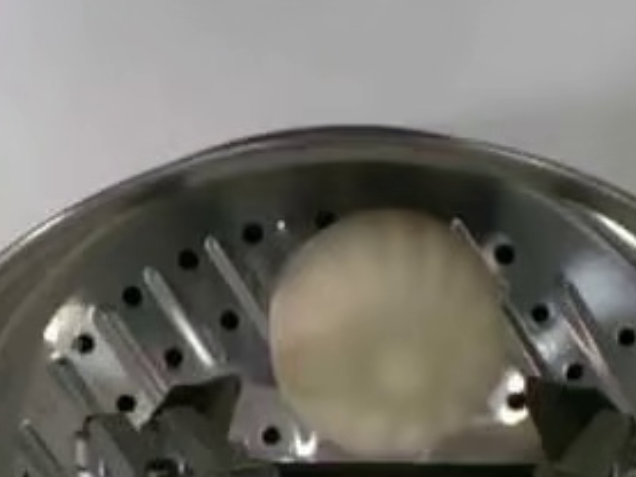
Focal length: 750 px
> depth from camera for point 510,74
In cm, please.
It's 39.8 centimetres away.
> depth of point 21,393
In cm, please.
The camera is 26.0 centimetres from point 21,393.
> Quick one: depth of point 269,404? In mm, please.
Close to 266 millimetres.
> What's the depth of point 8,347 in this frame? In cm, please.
It's 25.2 centimetres away.
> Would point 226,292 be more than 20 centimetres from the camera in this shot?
yes
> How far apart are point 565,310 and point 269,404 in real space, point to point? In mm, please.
Roughly 110 millimetres in a straight line.
